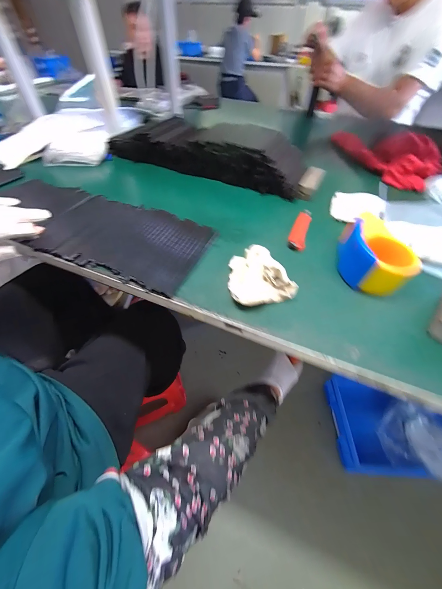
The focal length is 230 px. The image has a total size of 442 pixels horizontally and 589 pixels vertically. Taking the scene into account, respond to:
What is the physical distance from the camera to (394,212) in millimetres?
524

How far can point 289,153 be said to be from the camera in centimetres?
56.4

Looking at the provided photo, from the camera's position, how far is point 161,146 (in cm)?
57.5

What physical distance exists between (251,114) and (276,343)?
1234 millimetres

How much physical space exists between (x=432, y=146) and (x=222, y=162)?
1.837 feet

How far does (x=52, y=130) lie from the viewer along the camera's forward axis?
2.310 ft

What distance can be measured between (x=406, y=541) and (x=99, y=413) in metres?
1.485

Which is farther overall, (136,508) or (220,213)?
(220,213)

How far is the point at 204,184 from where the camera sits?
22.21 inches

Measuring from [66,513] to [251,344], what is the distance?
37.53 inches

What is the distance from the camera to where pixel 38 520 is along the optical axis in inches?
6.14

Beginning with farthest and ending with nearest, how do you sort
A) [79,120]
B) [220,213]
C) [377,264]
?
[79,120] > [220,213] > [377,264]

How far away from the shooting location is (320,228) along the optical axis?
0.476 m

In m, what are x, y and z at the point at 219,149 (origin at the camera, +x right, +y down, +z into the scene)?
(-0.004, -0.328, 0.524)

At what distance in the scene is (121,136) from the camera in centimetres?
64.6

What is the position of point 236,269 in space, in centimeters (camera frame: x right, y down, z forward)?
(2.3, -3.7, 34.1)

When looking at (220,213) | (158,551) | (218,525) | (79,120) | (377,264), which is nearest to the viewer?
(158,551)

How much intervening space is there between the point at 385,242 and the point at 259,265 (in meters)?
0.181

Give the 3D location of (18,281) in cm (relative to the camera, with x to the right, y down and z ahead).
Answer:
(-42.5, -2.8, 48.5)

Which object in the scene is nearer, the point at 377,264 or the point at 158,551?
the point at 158,551

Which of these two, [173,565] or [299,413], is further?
[299,413]

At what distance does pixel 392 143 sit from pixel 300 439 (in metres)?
1.067

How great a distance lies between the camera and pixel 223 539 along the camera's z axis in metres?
0.823
